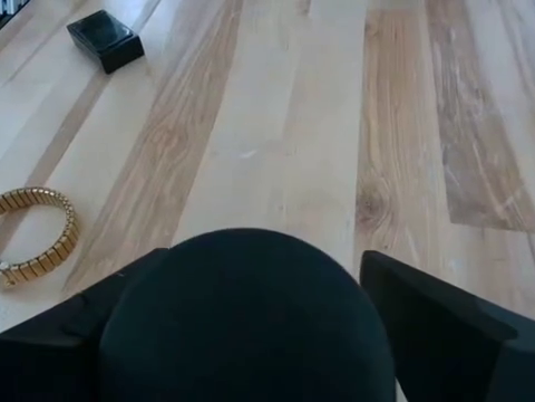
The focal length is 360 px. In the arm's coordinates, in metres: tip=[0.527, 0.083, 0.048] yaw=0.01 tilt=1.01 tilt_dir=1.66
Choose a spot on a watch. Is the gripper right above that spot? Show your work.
Watch: at (0, 275)
Spot straight below the gripper: (273, 326)
Offset right in the image ≈ -0.122 m
Offset up in the image ≈ 0.022 m
Image right, in the arm's axes = (cos(yaw), sin(yaw)) = (cos(0.01), sin(0.01)) = (1.000, 0.010)
Image up, in the arm's axes = (-sin(yaw), cos(yaw)) = (-0.010, 1.000)
Move = offset right * image right + offset up * image up = -0.122 * (1.000, 0.010) + 0.022 * (-0.010, 1.000) = (-0.122, 0.021) m
New position = tip + move = (0.527, 0.083) + (-0.122, 0.021) = (0.405, 0.104) m
Length of the move = sqrt((-0.122)^2 + 0.021^2) = 0.124 m
Lined up (within 0.02 m)? 0.124 >= 0.02, so no
